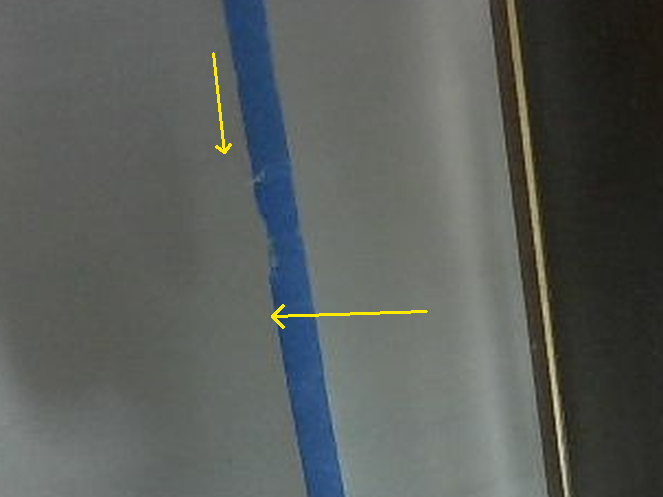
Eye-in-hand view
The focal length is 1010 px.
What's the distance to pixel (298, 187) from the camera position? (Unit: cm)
26.6 centimeters

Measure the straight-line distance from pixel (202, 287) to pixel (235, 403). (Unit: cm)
3.1 centimeters

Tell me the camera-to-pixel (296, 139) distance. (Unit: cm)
26.5 centimeters

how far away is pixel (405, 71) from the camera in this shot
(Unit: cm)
27.0 centimeters

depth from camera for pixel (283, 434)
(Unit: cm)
26.9 centimeters

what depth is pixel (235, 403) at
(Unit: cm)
26.6 centimeters

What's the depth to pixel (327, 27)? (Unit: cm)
26.5 centimeters

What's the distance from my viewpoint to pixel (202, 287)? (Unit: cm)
26.2 centimeters

